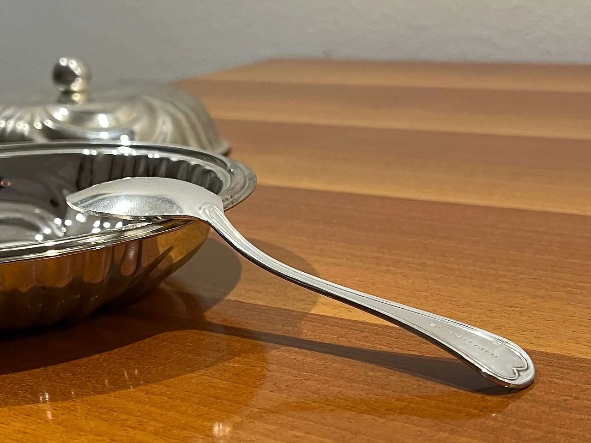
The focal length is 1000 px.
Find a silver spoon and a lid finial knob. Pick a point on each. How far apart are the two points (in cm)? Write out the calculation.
Silver spoon: pixel (411, 319), depth ≈ 35.9 cm
Lid finial knob: pixel (71, 75), depth ≈ 65.0 cm
Gap in the image plane ≈ 22.9 cm
Depth gap = 65.0 - 35.9 = 29.1 cm
Distance = √(gap in the image plane² + depth gap²) = √(22.9² + 29.1²) = 37.0 cm
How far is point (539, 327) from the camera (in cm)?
38.9
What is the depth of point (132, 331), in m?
0.396
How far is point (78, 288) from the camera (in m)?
0.367
